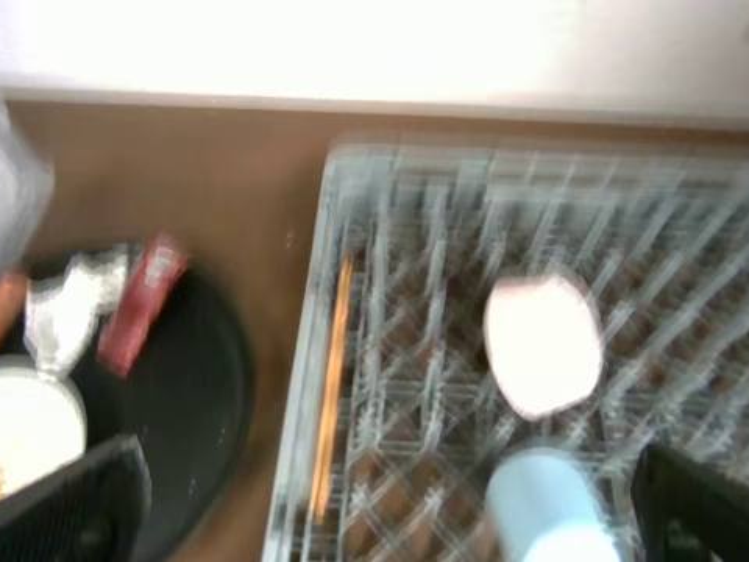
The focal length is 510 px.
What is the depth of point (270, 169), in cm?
64.0
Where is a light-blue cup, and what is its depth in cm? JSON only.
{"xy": [545, 512], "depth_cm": 32.0}
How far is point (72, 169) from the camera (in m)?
0.647
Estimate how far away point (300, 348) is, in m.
0.403
